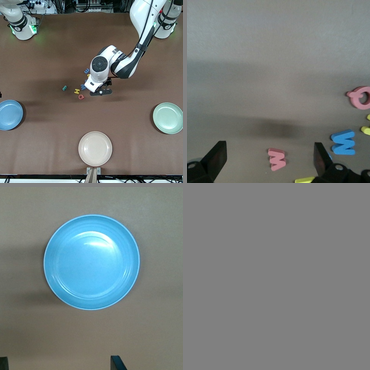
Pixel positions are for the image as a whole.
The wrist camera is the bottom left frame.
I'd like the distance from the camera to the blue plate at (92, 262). Its depth is about 375 millimetres.
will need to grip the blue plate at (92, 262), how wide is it Somewhere near 195 millimetres.
